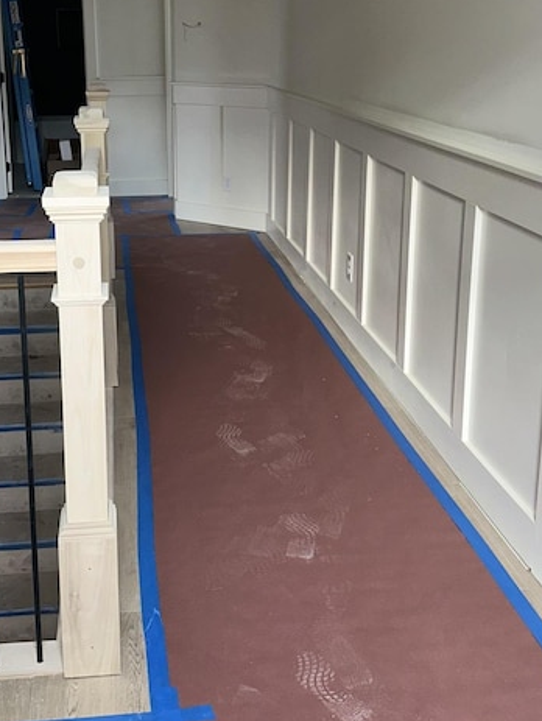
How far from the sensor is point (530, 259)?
7.68ft

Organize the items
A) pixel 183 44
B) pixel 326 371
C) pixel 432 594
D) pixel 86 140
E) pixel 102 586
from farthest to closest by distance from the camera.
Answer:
pixel 183 44
pixel 326 371
pixel 86 140
pixel 432 594
pixel 102 586

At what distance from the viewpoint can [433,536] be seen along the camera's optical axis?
265 centimetres

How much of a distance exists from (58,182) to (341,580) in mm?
1366

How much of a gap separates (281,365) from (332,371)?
230 millimetres

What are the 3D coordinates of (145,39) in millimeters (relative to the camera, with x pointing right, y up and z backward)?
(-1094, 2807, -7221)

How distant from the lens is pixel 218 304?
15.2 feet

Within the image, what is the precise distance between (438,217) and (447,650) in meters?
1.40

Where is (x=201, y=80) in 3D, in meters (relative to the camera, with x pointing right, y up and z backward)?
(-0.51, 2.09, -6.22)

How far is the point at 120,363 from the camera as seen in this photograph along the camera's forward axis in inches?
151

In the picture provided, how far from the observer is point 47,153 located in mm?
9812

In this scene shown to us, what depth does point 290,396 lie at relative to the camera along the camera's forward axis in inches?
140

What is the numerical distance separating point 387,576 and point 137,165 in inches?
229

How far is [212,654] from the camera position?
7.06 ft

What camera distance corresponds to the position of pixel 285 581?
8.00 ft

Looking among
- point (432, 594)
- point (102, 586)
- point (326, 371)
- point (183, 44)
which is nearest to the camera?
point (102, 586)

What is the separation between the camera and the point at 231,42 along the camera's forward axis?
6.03m

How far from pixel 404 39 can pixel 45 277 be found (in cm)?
254

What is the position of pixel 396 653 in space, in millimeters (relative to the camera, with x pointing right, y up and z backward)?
(294, -691, -2191)

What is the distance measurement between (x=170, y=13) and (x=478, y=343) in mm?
4873

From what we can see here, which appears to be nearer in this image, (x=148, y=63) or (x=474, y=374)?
(x=474, y=374)

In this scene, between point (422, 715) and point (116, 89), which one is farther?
point (116, 89)
